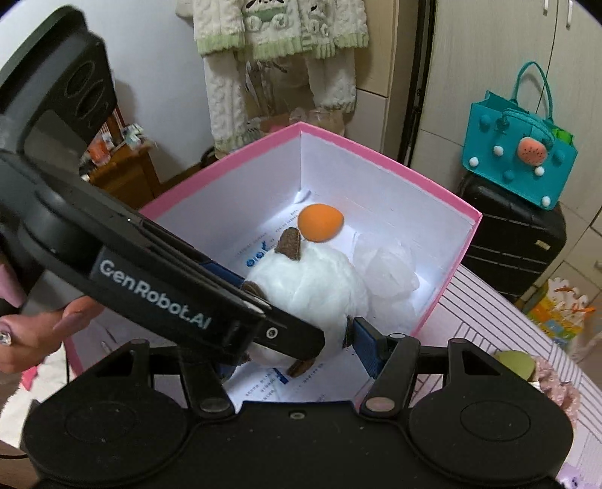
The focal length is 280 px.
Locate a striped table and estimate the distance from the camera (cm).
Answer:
(489, 324), 23.5 cm

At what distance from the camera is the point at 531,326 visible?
0.227m

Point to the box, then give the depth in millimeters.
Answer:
[376, 182], 242 millimeters

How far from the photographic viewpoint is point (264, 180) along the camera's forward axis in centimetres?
27.6

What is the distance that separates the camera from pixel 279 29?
1.801 ft

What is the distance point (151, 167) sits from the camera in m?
0.847

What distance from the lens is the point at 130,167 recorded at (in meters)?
0.780

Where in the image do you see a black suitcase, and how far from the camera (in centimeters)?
(516, 245), 57.9 centimeters

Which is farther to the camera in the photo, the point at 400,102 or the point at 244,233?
the point at 400,102

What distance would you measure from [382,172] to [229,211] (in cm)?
14.7

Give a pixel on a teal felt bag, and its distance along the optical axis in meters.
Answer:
[516,158], 0.479 meters

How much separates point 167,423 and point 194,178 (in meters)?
0.199

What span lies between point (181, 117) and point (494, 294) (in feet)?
4.508

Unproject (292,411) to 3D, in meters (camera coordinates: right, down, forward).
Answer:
(-0.001, 0.036, 0.060)

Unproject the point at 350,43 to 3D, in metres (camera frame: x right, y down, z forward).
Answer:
(0.163, -0.667, 0.657)

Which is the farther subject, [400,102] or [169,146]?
[169,146]

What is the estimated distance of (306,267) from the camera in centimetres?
14.5

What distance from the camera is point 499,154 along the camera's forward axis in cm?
49.9

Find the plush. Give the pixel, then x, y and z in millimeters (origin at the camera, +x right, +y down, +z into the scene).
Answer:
[312,286], at (8, 13, 139)

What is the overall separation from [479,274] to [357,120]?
753 mm

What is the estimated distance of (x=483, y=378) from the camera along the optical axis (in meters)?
0.061

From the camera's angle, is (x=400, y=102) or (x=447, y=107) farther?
(x=400, y=102)
